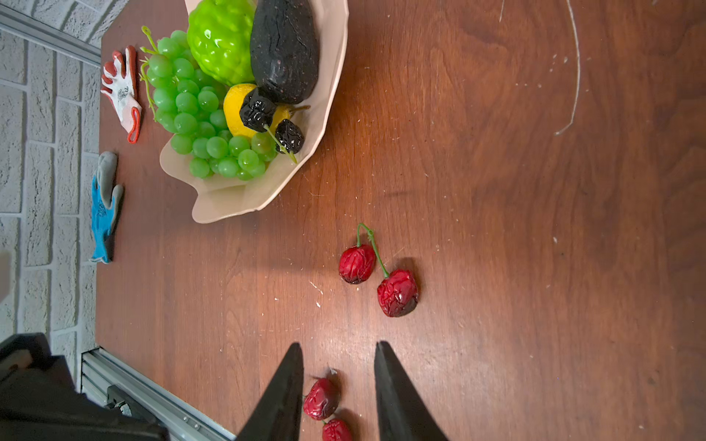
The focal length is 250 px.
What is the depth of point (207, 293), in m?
0.34
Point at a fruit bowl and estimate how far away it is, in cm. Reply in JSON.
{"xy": [226, 198], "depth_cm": 25.0}
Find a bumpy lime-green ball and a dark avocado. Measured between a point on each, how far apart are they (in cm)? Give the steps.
Bumpy lime-green ball: pixel (221, 19), depth ~ 20.9 cm
Dark avocado: pixel (283, 37), depth ~ 19.1 cm
Offset across the image ~ 6.2 cm
Depth offset = 20.9 - 19.1 = 1.8 cm
Total distance = sqrt(offset across the image**2 + depth offset**2) = sqrt(6.2**2 + 1.8**2) = 6.5 cm
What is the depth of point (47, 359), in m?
0.16
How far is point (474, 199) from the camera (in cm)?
16.9
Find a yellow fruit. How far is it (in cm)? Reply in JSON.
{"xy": [239, 90], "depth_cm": 22.5}
